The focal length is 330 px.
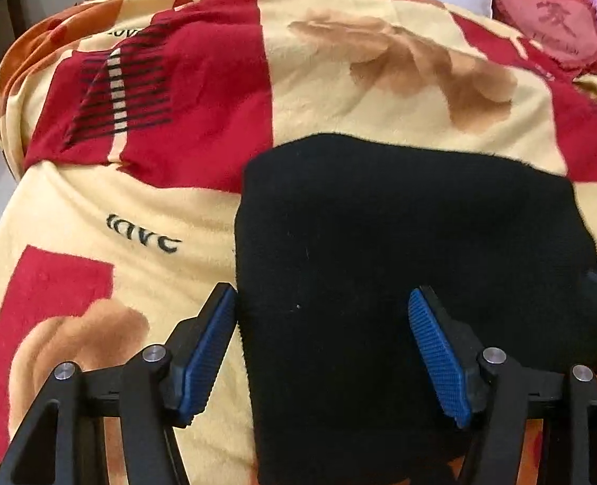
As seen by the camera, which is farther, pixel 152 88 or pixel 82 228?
pixel 152 88

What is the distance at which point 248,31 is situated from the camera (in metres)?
0.211

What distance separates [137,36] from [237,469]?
0.307 m

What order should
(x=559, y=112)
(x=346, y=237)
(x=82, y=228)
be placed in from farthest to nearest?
(x=559, y=112) → (x=82, y=228) → (x=346, y=237)

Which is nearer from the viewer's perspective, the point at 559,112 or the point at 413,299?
the point at 413,299

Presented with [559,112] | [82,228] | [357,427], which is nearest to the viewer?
[357,427]

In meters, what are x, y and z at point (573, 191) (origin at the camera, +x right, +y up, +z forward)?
(0.181, 0.029, 0.157)

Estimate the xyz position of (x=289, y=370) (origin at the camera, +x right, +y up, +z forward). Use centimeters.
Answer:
(-0.4, -4.4, 10.6)

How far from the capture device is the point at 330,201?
131mm

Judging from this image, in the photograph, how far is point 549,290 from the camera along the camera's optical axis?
0.129m

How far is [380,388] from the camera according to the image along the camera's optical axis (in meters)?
0.107

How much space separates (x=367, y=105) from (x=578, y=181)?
22.0 centimetres

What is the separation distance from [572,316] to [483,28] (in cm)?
41.7

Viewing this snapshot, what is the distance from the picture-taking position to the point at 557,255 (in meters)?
0.136

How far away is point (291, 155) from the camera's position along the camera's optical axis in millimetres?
146

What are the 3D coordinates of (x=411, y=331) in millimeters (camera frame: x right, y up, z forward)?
(43, -35, 119)

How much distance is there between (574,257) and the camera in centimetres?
13.4

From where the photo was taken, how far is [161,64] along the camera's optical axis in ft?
0.701

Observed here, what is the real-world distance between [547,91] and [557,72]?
210 millimetres

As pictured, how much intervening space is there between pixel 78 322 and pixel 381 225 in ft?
0.566

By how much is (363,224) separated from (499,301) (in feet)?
0.245

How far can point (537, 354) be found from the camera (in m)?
0.116

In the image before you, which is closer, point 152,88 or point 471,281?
point 471,281
